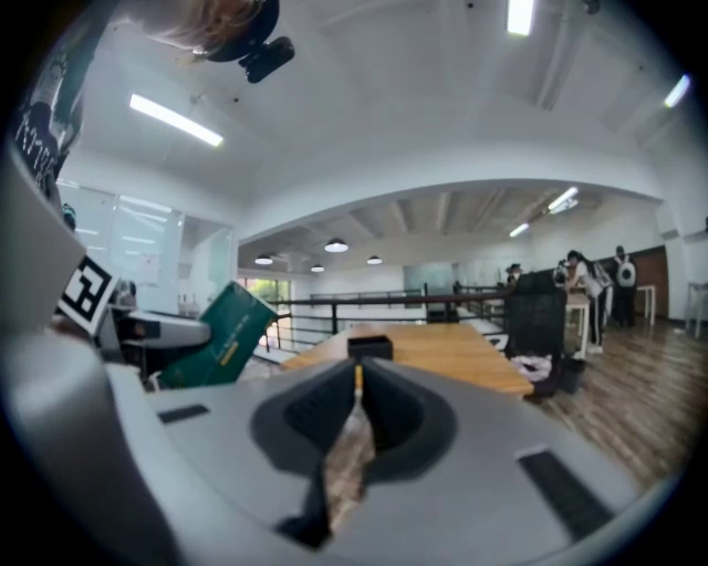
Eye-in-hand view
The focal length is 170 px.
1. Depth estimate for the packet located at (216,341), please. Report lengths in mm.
About 163 millimetres.
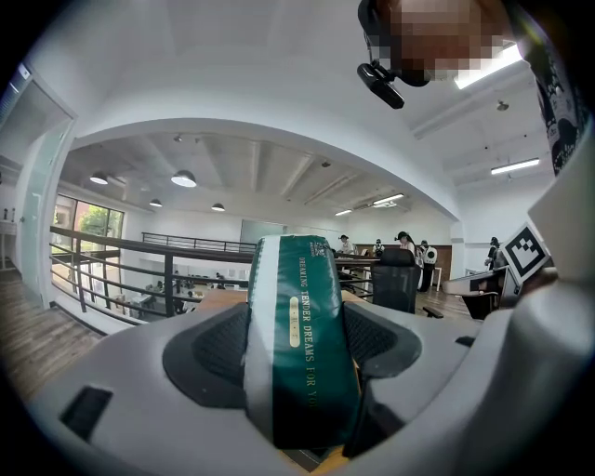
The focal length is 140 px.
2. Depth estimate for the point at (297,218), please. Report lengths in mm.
About 7194 millimetres.
